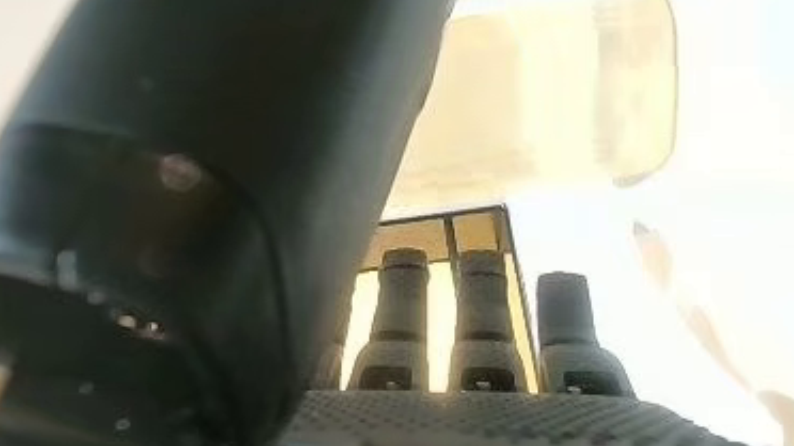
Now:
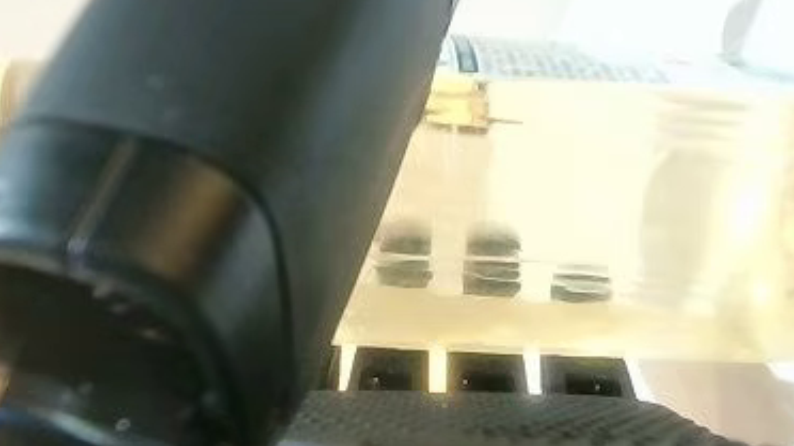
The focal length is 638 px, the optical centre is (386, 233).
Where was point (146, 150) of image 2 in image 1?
on the gripper
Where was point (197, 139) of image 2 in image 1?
moved
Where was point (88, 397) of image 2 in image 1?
on the gripper
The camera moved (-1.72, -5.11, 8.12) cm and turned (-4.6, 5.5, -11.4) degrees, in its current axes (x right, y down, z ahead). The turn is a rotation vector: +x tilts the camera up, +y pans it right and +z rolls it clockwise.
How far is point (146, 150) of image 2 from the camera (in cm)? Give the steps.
In image 1: it moves with the camera, so can't triangulate
Depth ≈ 5.1 cm
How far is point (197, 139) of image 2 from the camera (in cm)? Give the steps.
In image 1: it moved, so can't triangulate
Depth ≈ 5.2 cm
